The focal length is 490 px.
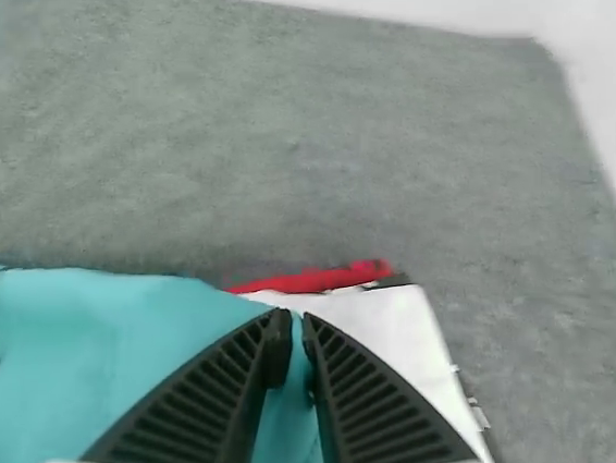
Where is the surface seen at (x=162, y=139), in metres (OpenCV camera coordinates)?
(-0.099, -0.062, 0.342)

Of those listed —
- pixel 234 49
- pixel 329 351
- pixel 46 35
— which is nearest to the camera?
pixel 329 351

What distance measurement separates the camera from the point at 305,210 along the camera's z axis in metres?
0.35

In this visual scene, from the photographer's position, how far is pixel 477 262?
0.37 m

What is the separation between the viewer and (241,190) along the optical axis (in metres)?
0.34

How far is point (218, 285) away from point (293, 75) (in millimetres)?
190

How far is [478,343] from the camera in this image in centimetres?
34.4

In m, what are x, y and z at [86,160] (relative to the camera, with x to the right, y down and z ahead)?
(-0.140, -0.045, 0.320)

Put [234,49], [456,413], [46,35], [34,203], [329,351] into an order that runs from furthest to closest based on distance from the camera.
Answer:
[234,49], [46,35], [34,203], [456,413], [329,351]

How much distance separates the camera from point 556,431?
1.091 feet

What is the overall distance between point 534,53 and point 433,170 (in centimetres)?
21.9

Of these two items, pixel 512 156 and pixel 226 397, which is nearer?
pixel 226 397

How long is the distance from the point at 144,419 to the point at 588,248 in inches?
16.67

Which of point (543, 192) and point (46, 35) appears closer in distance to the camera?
point (46, 35)

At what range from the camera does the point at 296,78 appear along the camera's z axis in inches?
15.78

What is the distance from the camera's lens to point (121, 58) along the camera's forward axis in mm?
361

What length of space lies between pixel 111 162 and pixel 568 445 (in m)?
0.36

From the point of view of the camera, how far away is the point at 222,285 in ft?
1.02

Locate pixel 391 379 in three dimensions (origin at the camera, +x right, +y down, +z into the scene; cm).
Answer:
(1.8, 3.1, 10.3)

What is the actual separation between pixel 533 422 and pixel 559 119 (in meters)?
0.30

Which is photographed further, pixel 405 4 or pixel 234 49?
pixel 405 4

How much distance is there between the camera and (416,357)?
27.5 cm

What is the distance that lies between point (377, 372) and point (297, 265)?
0.745 feet
